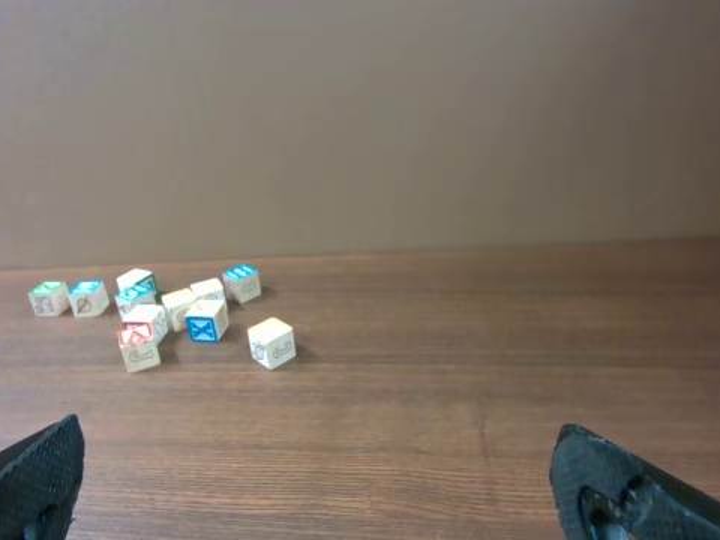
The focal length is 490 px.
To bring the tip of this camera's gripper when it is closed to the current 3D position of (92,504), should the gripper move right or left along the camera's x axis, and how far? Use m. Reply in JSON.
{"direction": "left", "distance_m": 0.164}

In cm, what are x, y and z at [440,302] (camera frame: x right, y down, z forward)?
(8.2, 3.3, 51.2)

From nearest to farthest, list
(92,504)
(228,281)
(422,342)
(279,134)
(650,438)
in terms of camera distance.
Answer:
(92,504) < (650,438) < (422,342) < (228,281) < (279,134)

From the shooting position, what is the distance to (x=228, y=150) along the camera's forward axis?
1.925 ft

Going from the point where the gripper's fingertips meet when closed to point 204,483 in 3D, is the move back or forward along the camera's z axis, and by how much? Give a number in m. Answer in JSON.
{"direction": "forward", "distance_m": 0.217}

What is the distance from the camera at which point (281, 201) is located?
614 millimetres

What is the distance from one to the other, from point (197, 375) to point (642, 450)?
33.7cm

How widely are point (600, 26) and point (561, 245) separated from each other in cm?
24.5

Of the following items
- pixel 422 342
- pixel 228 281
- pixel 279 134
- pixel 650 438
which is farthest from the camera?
pixel 279 134

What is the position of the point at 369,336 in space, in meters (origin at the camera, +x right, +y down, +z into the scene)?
(0.008, 0.063, 0.460)

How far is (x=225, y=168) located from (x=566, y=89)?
0.403 m

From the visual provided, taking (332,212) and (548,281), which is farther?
(332,212)

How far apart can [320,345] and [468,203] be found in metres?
0.280

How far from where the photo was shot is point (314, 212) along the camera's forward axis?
61.9 cm

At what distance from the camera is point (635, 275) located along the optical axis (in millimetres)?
542

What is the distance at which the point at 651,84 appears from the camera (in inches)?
21.68

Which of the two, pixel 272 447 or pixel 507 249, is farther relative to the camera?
pixel 507 249

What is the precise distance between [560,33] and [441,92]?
0.433 ft

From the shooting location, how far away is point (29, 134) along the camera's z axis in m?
0.578

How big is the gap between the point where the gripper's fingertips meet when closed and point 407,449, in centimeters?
25.8

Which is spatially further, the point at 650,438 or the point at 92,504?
the point at 650,438

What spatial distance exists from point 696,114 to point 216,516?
0.622m

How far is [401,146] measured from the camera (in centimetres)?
58.3

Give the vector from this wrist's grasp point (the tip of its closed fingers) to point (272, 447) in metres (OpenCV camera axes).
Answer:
(-0.054, 0.091, 0.244)

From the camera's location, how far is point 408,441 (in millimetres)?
341

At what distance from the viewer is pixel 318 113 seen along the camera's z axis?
1.859ft

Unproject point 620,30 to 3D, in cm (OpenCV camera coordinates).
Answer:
(27.1, -25.0, 52.8)
